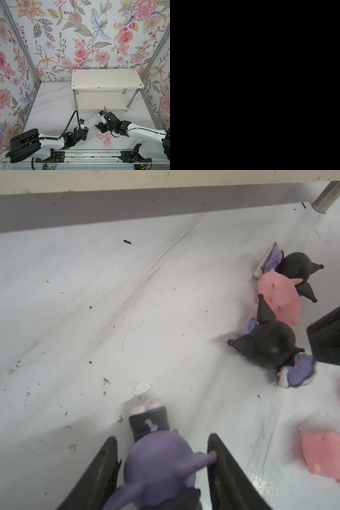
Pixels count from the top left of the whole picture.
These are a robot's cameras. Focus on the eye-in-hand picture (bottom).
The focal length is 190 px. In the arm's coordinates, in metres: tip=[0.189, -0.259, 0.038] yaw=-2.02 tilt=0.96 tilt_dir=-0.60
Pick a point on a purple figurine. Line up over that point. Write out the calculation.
Purple figurine: pixel (159, 463)
Spot straight below the gripper: (161, 448)
Error right in the picture ≈ -0.002 m
Error up in the picture ≈ -0.005 m
Picture right, in the arm's axes = (cos(yaw), sin(yaw)) = (cos(-2.02), sin(-2.02)) = (-0.434, -0.901)
Picture up, in the arm's axes = (-sin(yaw), cos(yaw)) = (0.901, -0.434)
Move = error right × picture right + error up × picture up = -0.002 × (-0.434, -0.901) + (-0.005) × (0.901, -0.434) = (-0.004, 0.004) m
New position = tip + move = (0.189, -0.259) + (-0.004, 0.004) = (0.185, -0.255) m
Distance to move = √((-0.004)² + 0.004²) = 0.006 m
Already lined up (within 0.02 m)? 0.006 < 0.02, so yes
